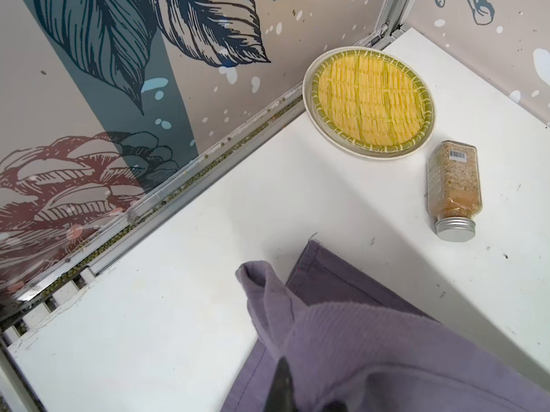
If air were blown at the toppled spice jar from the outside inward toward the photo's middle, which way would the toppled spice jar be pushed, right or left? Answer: left
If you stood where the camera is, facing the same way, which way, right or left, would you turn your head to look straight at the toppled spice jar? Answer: right
